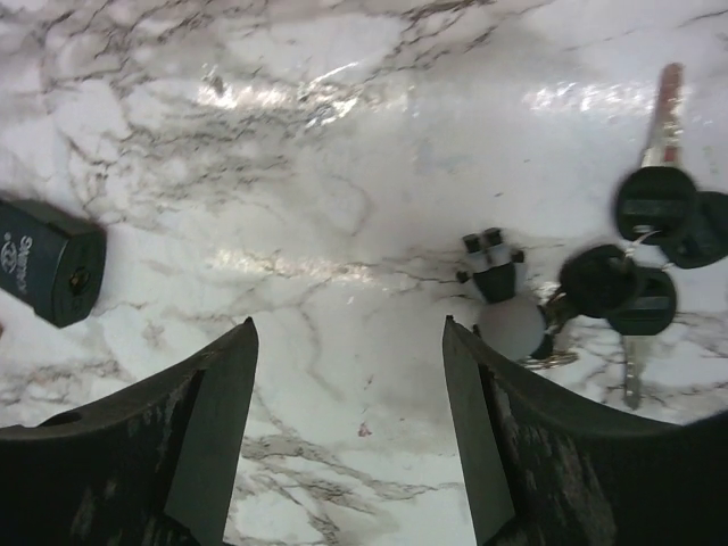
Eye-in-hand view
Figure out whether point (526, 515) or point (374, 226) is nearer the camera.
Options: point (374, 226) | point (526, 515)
point (526, 515)
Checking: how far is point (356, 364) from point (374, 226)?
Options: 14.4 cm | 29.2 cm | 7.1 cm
7.1 cm
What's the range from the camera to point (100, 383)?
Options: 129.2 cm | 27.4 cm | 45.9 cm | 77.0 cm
27.4 cm
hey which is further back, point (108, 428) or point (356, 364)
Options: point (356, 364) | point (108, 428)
point (356, 364)
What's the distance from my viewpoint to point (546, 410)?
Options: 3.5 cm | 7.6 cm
7.6 cm
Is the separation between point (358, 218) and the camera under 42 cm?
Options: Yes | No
Yes
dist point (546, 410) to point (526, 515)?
1.7 cm
